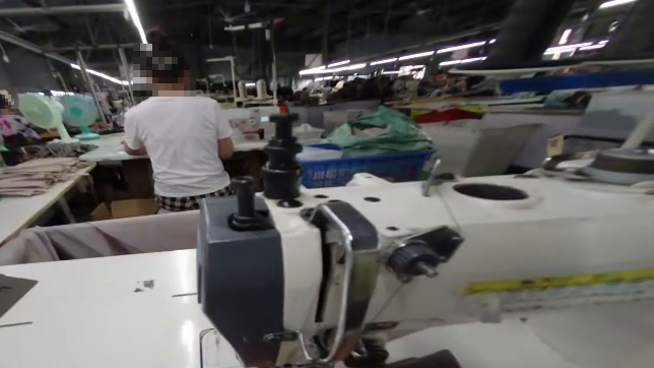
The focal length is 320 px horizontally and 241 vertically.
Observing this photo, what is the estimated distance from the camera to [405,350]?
0.285 meters

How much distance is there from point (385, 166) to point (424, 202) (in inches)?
59.62

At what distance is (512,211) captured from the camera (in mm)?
163

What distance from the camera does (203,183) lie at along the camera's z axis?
1.352 m

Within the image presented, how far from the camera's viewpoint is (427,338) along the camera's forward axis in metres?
0.307

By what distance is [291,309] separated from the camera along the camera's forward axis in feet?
0.423

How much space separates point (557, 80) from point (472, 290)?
0.533 metres

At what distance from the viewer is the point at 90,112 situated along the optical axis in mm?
3522

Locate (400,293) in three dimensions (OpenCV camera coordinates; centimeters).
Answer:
(3.4, 6.4, 14.4)

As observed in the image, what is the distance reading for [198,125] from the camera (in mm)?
1269

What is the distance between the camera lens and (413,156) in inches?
63.68

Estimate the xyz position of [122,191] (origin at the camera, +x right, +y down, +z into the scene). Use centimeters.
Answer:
(-125.7, 1.8, 182.1)

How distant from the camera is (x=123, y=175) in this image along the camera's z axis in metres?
2.058

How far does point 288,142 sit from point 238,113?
1767 millimetres

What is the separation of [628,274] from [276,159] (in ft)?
0.584

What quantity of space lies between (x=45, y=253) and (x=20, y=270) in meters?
0.329

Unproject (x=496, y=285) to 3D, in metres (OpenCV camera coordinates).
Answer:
(0.076, 0.062, 0.158)
